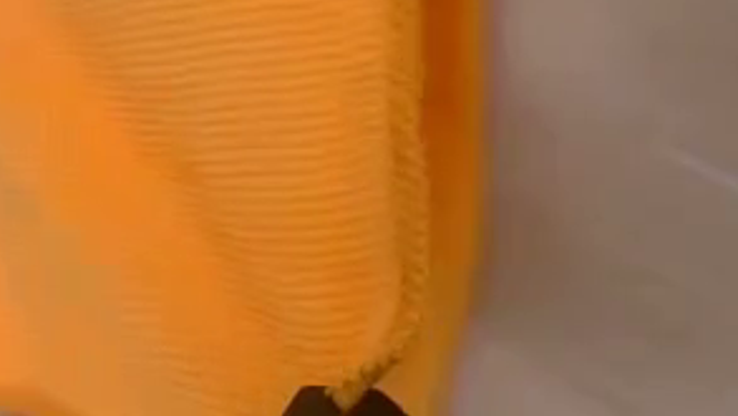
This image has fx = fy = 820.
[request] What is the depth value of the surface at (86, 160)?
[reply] 15.6 centimetres
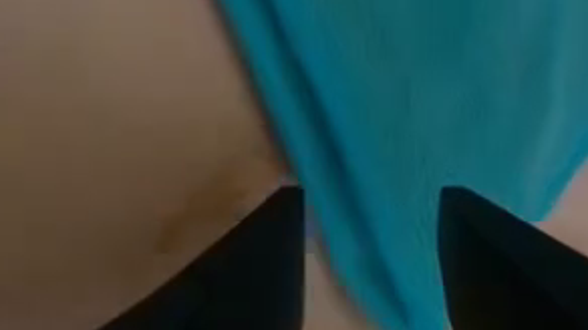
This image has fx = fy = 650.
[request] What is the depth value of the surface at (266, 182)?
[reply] 11.3 centimetres
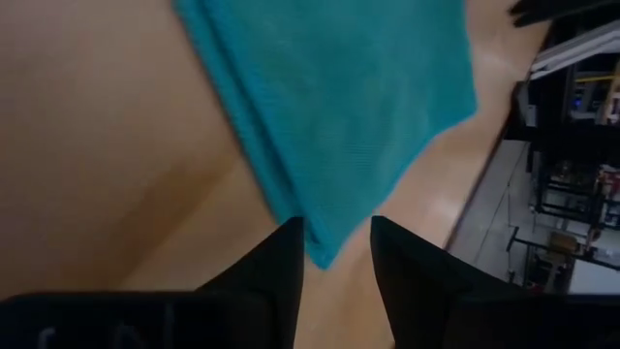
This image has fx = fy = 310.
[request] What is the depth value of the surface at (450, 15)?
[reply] 17.2 centimetres
